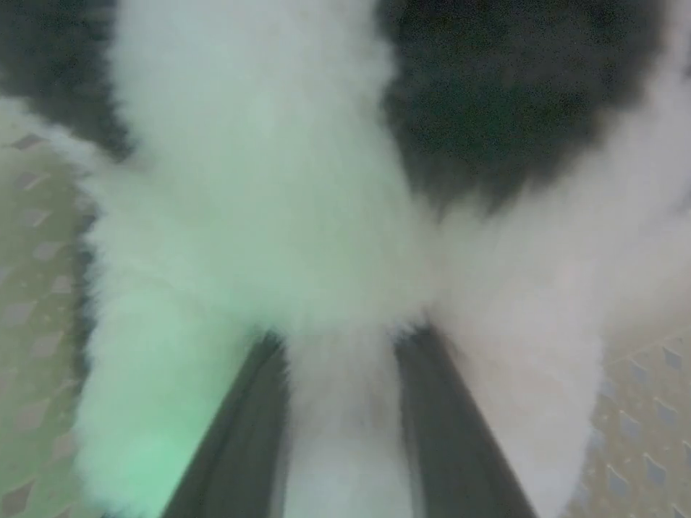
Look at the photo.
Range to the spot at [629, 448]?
Approx. 10.9 centimeters.
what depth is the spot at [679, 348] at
Approx. 11.5 centimeters.
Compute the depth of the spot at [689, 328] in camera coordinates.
Approx. 11.5 centimeters.
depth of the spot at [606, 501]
Approx. 10.4 centimeters.
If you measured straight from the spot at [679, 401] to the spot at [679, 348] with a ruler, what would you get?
Approx. 1.9 centimeters.
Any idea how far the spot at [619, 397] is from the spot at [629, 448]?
Approx. 1.7 centimeters.
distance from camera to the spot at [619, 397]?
Approx. 12.0 centimeters.
